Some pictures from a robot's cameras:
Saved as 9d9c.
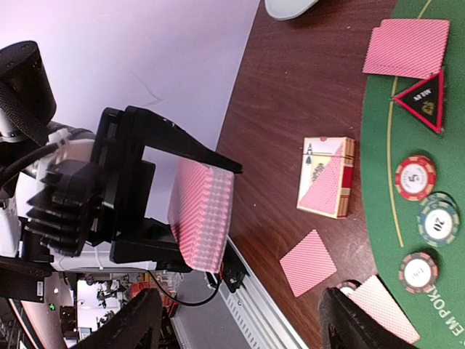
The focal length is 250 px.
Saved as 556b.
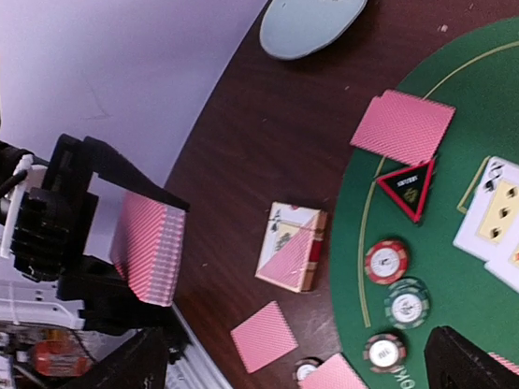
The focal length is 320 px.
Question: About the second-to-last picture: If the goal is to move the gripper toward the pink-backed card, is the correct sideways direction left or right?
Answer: right

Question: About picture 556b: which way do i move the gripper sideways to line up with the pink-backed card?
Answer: right

